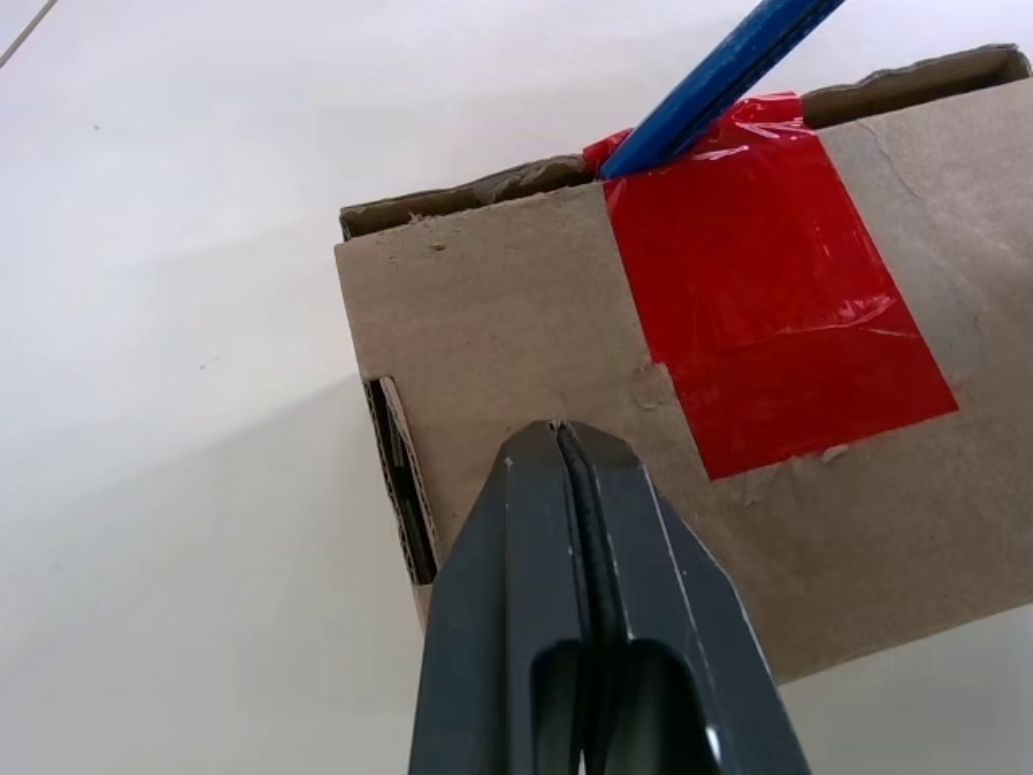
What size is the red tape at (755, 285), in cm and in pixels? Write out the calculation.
Physical span ≈ 5.6 cm
Endpoints: (691, 157), (835, 444)
Span in the image = √((835 − 691)² + (444 − 157)²) = 321 px
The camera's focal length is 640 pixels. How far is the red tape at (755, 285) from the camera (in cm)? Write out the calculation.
Distance = focal length × physical span ÷ span in the image = 640 × 5.6 ÷ 321 = 11.2 cm
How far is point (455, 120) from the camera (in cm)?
19.2
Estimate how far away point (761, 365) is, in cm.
10.7
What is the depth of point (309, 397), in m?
0.164
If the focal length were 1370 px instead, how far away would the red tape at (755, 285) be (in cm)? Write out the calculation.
Distance = focal length × physical span ÷ span in the image = 1370 × 5.6 ÷ 321 = 23.9 cm
